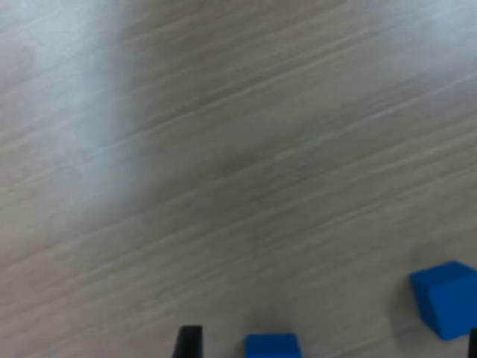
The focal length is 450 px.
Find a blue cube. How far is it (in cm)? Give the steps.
Location: (444, 289)
Edges: (440, 265), (461, 335)
Size in pixels = sqrt((461 - 440)**2 + (335 - 265)**2) = 73 px
True size ~ 3.4 cm
Distance from the camera = focal length * true size / size in pixels = 450 * 3.4 / 73 = 21.0 cm
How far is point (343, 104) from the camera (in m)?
0.231
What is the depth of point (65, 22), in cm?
23.1
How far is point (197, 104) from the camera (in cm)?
23.2
